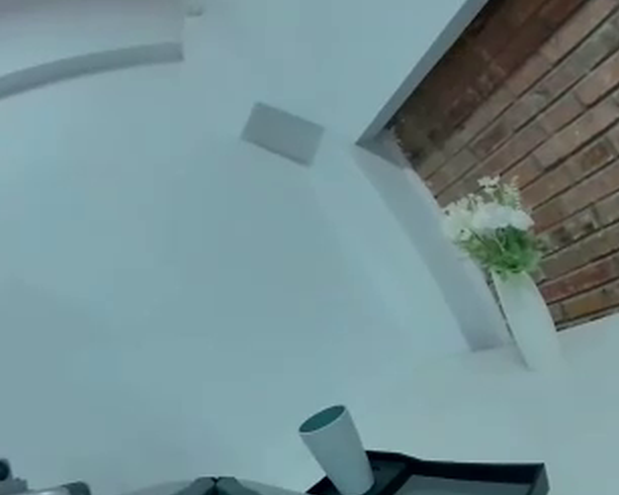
| more distant of the cup @ column 336, row 449 / the surface at column 373, row 344 | The surface at column 373, row 344. |
| direct distance the cup @ column 336, row 449–the surface at column 357, row 457 | 1.3 in. |
| the surface at column 197, row 370 camera distance | 22.1 in. |
| the surface at column 361, row 160 or the surface at column 357, row 457 farther away | The surface at column 361, row 160. |
